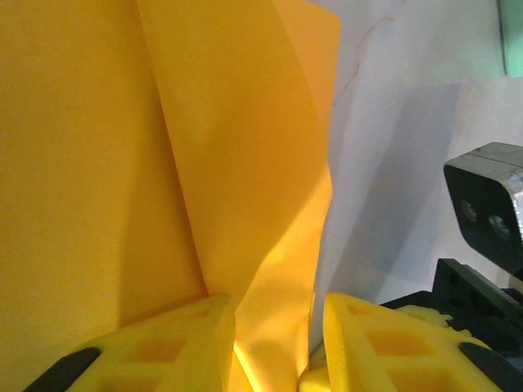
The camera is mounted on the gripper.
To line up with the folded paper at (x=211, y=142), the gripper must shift left.
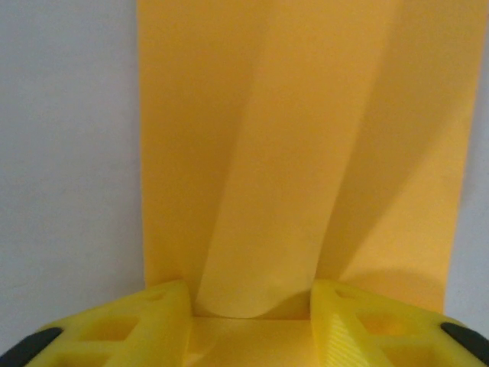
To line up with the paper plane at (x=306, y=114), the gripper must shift right.
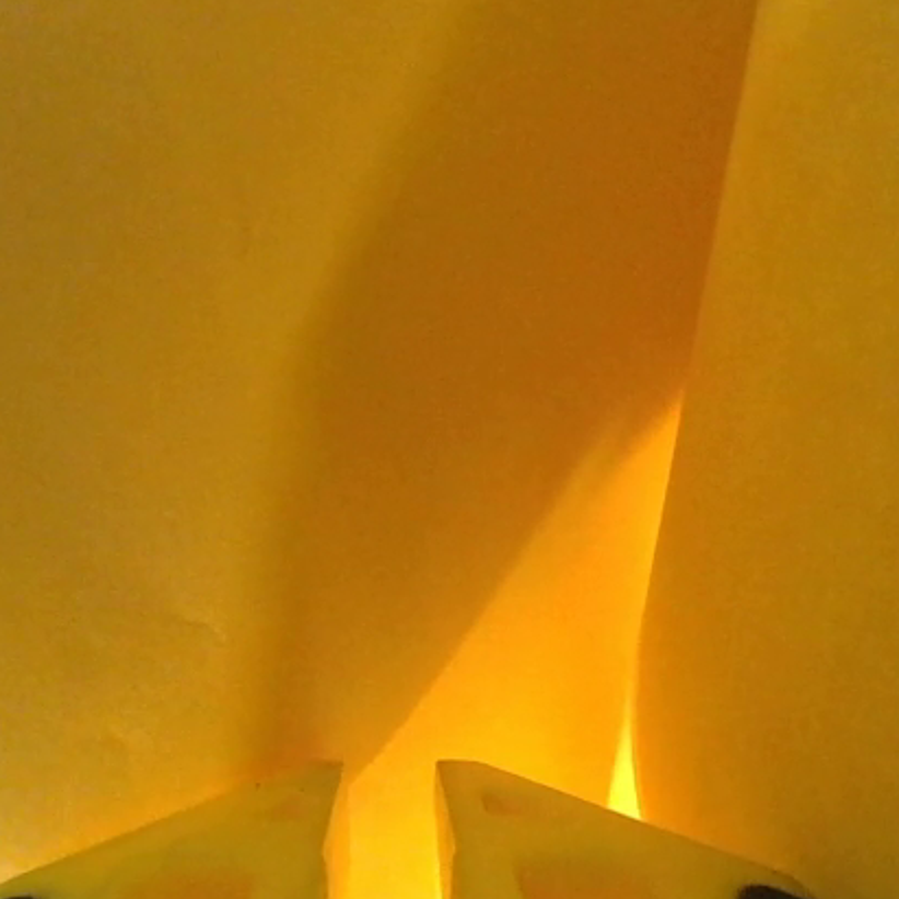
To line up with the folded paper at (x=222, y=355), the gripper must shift left.
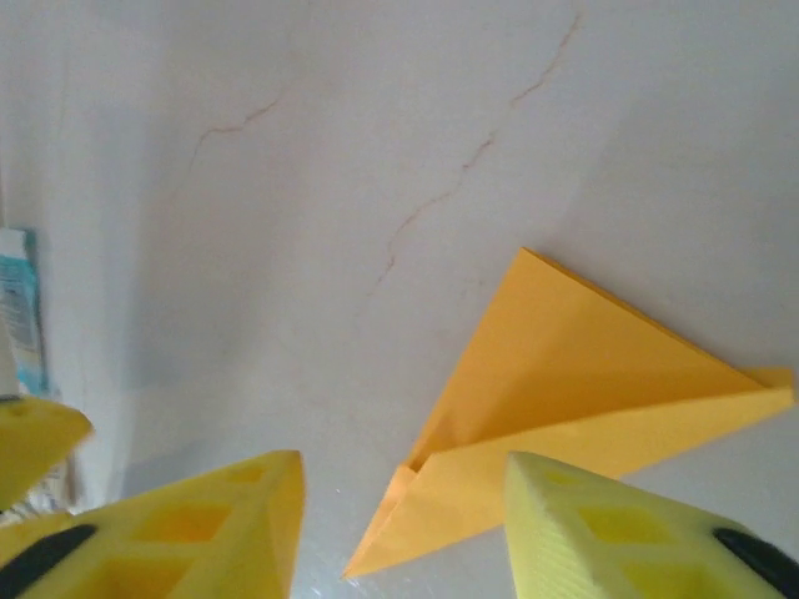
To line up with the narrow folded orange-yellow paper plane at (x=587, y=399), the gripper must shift right.
